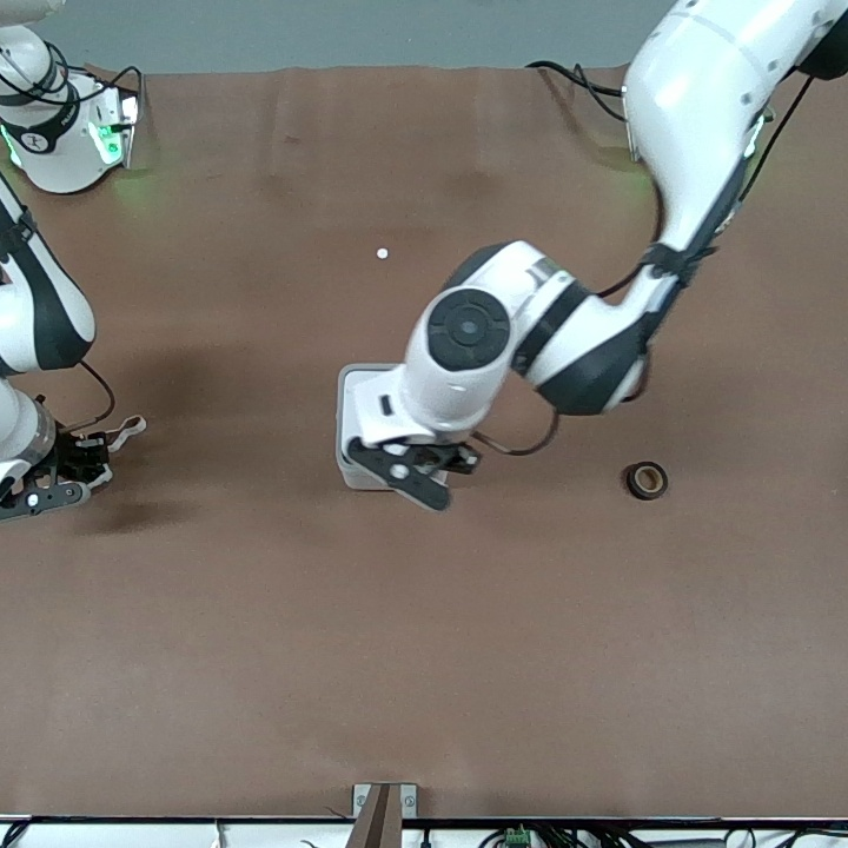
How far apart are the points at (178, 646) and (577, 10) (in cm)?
239.2
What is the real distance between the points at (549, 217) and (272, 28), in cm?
169.4
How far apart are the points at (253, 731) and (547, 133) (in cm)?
105.5
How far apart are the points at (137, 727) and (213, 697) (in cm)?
10.4
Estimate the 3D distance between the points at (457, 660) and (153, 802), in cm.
42.3
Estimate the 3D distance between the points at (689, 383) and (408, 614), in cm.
54.3
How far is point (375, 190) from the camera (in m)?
1.283
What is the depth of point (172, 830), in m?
0.969
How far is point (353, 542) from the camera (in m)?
1.086
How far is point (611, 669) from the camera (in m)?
1.018
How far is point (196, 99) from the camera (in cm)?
137.1
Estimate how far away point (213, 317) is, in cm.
121.9
